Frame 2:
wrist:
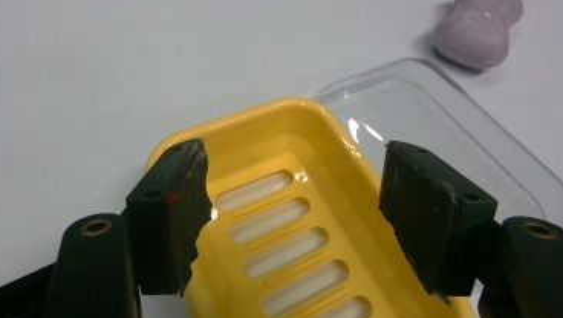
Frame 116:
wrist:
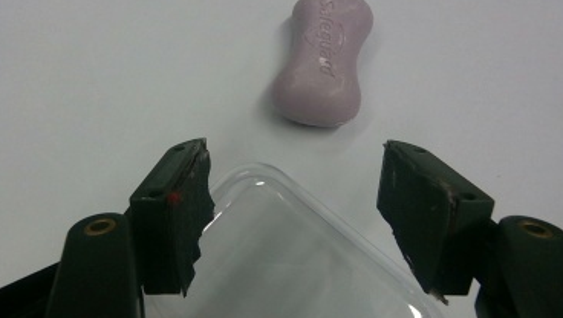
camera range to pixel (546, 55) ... 22 cm
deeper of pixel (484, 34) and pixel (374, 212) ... pixel (484, 34)
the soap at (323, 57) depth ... 18 cm
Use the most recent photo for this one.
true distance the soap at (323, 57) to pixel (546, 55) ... 15 cm
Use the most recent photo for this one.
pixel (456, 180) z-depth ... 8 cm
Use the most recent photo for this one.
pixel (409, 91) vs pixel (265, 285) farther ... pixel (409, 91)
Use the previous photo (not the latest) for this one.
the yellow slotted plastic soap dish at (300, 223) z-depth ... 16 cm
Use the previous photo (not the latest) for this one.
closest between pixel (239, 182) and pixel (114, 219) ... pixel (114, 219)
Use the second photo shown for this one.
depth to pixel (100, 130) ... 20 cm
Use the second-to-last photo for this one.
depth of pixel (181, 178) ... 8 cm
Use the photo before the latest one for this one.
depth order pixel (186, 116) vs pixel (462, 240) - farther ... pixel (186, 116)
